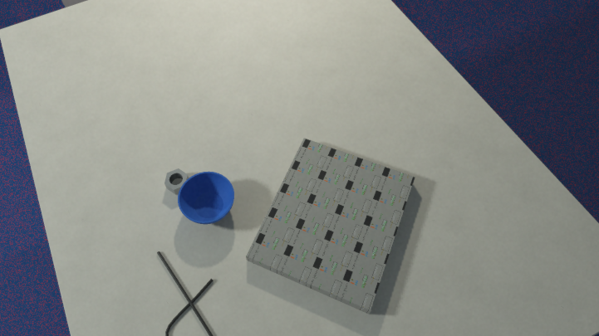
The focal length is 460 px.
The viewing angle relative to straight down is 29 deg.
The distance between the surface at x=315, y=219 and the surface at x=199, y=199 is 21.0 centimeters.
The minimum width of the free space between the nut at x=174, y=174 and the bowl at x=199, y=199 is 0.9 centimeters.
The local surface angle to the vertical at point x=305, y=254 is 90 deg.
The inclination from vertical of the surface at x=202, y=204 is 90 deg.
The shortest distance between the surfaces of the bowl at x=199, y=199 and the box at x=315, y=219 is 5.8 centimeters.
